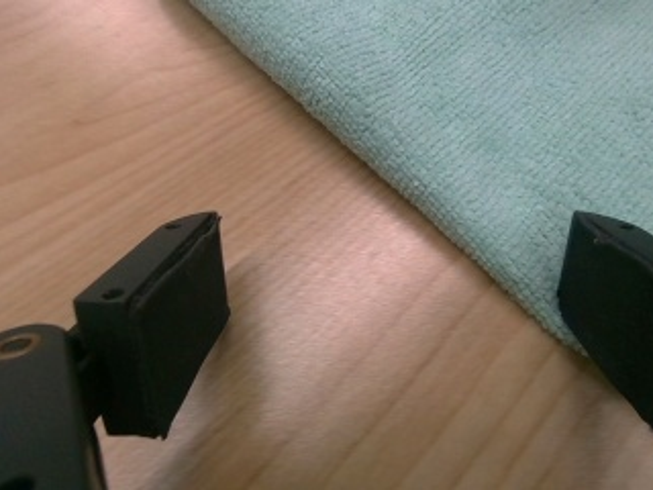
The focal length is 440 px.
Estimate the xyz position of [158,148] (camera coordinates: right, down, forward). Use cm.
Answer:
(-4.6, -2.7, 12.6)

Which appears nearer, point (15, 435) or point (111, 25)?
point (15, 435)

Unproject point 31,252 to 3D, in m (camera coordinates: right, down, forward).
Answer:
(-0.073, 0.002, 0.115)

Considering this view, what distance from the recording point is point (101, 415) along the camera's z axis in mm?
70

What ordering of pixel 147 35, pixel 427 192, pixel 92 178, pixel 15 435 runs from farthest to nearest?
1. pixel 147 35
2. pixel 92 178
3. pixel 427 192
4. pixel 15 435

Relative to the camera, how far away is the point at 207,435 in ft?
0.312

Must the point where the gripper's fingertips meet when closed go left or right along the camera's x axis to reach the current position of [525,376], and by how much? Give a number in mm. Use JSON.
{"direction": "right", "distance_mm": 24}

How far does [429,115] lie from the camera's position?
10.2 centimetres

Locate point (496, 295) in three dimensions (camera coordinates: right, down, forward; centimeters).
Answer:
(3.9, 1.1, 9.9)

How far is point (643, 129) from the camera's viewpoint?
103 millimetres

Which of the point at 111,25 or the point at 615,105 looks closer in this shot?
the point at 615,105

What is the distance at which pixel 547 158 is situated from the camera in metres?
0.099

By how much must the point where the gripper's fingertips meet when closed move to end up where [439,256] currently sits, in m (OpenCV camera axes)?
(0.007, -0.004, -0.006)

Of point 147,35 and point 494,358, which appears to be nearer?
point 494,358

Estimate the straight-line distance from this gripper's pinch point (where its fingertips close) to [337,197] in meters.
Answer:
0.026

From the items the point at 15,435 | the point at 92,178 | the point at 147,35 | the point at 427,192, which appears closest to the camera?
the point at 15,435

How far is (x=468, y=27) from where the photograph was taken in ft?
0.379

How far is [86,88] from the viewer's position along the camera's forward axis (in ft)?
0.447

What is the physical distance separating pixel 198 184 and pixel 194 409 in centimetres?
5.6

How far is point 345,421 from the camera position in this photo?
0.094m

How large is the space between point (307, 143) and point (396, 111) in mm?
31

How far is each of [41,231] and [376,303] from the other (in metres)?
0.086

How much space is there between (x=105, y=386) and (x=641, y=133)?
12.6 centimetres

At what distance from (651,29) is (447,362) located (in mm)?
115

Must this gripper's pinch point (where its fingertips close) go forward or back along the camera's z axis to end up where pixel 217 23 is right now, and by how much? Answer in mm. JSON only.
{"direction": "forward", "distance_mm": 26}

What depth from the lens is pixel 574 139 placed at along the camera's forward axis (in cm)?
10.1

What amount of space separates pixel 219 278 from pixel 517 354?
67 mm
